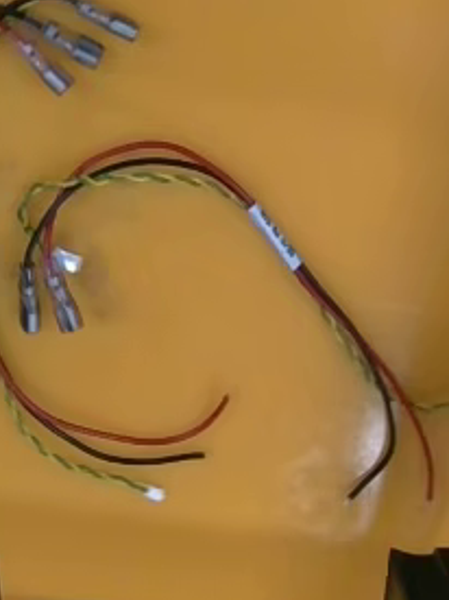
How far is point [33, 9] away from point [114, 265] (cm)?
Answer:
Roughly 7.7 cm in a straight line.
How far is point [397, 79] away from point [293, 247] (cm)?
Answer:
Roughly 5.7 cm in a straight line.
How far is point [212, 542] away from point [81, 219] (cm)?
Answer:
Roughly 12.5 cm in a straight line.
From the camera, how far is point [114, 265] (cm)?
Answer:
That's 25.3 cm.
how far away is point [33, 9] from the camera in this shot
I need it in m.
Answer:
It's about 0.215 m away.
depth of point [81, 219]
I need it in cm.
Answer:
24.5 cm.
